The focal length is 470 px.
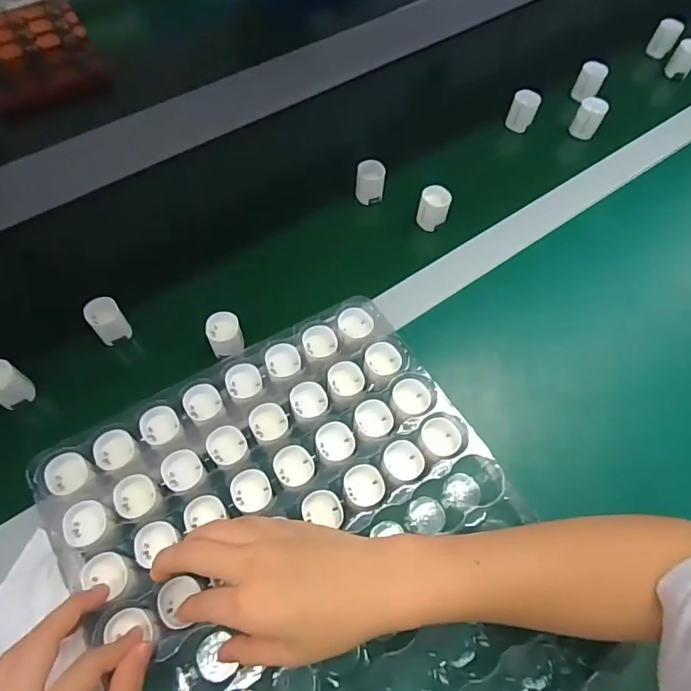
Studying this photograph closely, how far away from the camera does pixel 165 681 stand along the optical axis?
0.986 ft

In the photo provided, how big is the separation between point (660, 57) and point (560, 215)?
1.224ft

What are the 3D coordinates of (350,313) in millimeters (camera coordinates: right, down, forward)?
(3, -26, 414)

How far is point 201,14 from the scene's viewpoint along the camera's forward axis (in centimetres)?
87.0

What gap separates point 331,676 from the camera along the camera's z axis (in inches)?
12.00

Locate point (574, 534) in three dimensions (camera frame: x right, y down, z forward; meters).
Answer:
(0.159, 0.134, 0.324)

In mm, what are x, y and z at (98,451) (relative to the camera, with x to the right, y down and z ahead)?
(-188, 81, 345)

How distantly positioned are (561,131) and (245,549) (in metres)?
0.653

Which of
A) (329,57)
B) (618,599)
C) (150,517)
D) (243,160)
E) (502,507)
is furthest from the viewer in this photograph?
(329,57)

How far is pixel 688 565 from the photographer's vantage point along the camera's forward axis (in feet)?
0.839

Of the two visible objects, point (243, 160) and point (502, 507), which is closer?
point (502, 507)

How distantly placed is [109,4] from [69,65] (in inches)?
7.93

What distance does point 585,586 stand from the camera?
0.288m

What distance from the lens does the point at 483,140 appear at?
656mm

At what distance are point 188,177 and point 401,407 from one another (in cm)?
41.4

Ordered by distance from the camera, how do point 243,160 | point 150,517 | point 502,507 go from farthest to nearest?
point 243,160, point 502,507, point 150,517

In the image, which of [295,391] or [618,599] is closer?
[618,599]

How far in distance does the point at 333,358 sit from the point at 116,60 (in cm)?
71.8

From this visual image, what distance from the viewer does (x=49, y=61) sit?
2.051 feet

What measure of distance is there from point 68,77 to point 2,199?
37.5 centimetres

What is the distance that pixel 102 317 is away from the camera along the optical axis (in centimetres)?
42.2

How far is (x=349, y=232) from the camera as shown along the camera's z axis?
677 millimetres

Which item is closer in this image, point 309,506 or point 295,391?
point 309,506
